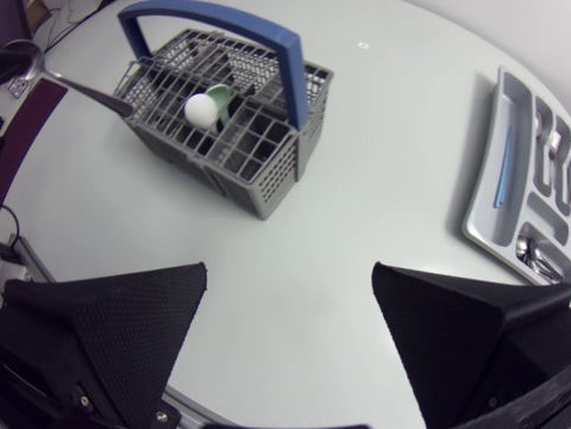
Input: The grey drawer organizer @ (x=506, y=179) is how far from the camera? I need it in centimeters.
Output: It's 32.1 cm away.
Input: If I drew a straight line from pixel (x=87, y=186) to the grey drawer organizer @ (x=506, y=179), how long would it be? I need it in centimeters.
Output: Roughly 67.3 cm in a straight line.
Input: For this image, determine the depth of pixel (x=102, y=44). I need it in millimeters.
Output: Close to 473 mm.
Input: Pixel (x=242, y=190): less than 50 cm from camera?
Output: Yes.
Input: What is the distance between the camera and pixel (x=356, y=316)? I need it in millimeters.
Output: It's 289 mm away.
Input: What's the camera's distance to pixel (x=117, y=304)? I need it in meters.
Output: The camera is 0.052 m from pixel (x=117, y=304).
